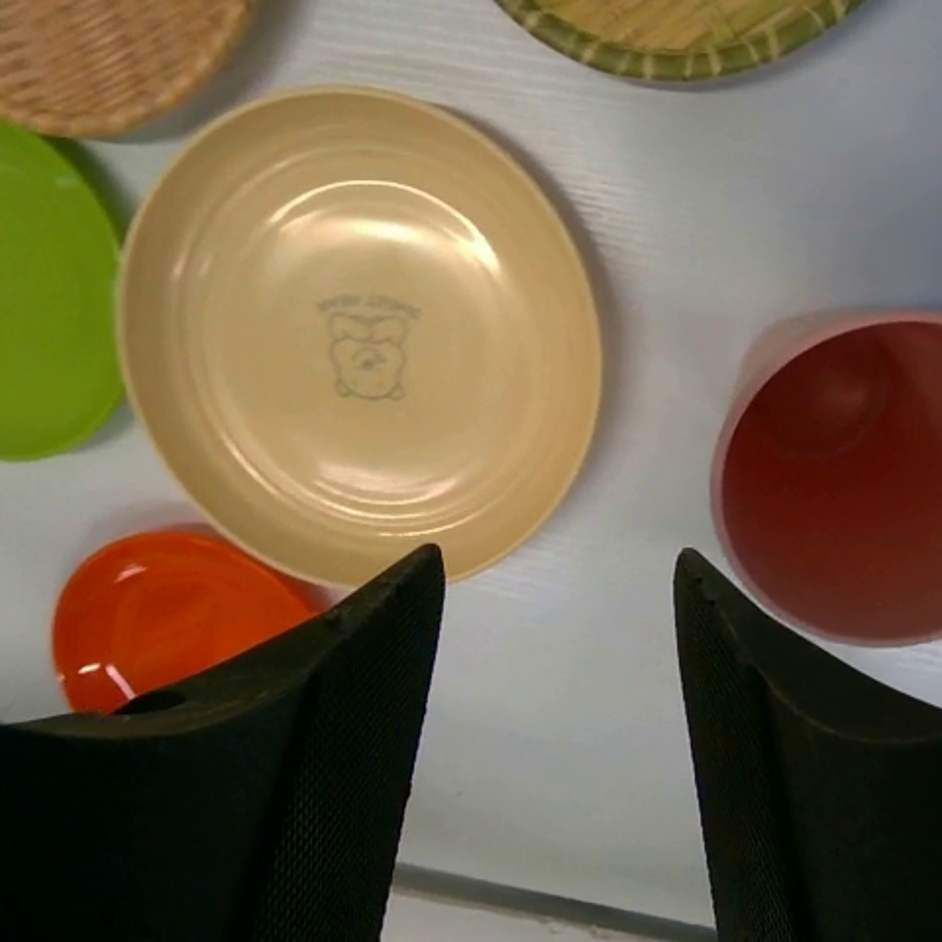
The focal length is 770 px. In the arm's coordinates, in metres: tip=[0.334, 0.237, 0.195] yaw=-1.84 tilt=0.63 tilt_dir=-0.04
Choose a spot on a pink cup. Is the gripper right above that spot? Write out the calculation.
Pink cup: pixel (897, 477)
Where the gripper would land: (645, 403)
Error right in the image ≈ 0.092 m
Error up in the image ≈ -0.015 m
Image right, in the arm's axes = (cos(yaw), sin(yaw)) = (cos(-1.84), sin(-1.84)) = (-0.266, -0.964)
Image up, in the arm's axes = (-sin(yaw), cos(yaw)) = (0.964, -0.266)
Move = error right × image right + error up × image up = 0.092 × (-0.266, -0.964) + (-0.015) × (0.964, -0.266) = (-0.039, -0.085) m
New position = tip + move = (0.334, 0.237) + (-0.039, -0.085) = (0.295, 0.152) m
Distance to move = √((-0.039)² + (-0.085)²) = 0.094 m
Lined up (within 0.02 m)? 0.094 ≥ 0.02, so no
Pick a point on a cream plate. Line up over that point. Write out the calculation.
Cream plate: pixel (358, 334)
Where the gripper would land: (645, 403)
Error right in the image ≈ -0.121 m
Error up in the image ≈ 0.027 m
Image right, in the arm's axes = (cos(yaw), sin(yaw)) = (cos(-1.84), sin(-1.84)) = (-0.266, -0.964)
Image up, in the arm's axes = (-sin(yaw), cos(yaw)) = (0.964, -0.266)
Move = error right × image right + error up × image up = -0.121 × (-0.266, -0.964) + 0.027 × (0.964, -0.266) = (0.058, 0.109) m
New position = tip + move = (0.334, 0.237) + (0.058, 0.109) = (0.392, 0.346) m
Distance to move = √(0.058² + 0.109²) = 0.123 m
Lined up already (within 0.02 m)? 0.123 ≥ 0.02, so no
